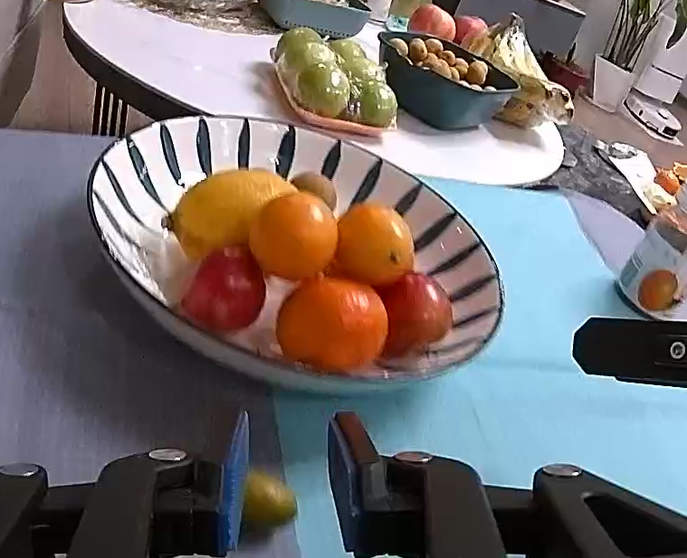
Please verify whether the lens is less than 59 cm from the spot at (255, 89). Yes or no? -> No
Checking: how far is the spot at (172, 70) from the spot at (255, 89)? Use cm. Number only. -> 10
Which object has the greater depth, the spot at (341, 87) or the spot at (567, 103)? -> spot at (567, 103)
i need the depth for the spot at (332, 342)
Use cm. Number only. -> 23
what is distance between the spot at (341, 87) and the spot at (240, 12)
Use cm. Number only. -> 39
